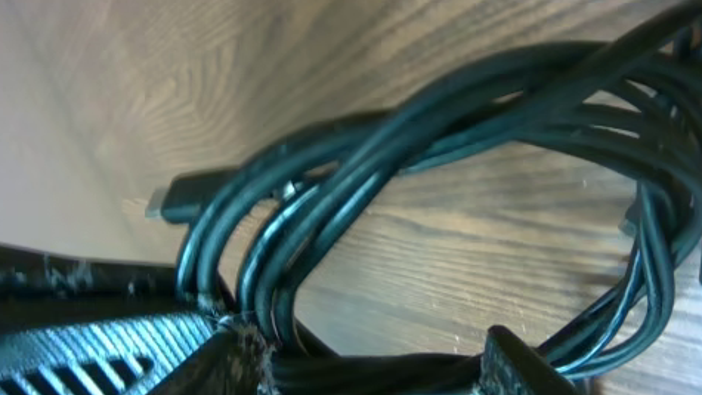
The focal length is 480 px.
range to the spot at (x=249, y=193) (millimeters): 100
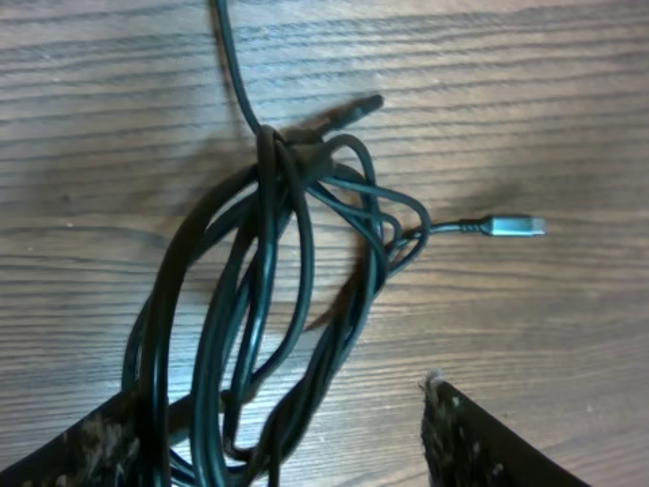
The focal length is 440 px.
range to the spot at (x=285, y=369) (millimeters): 234
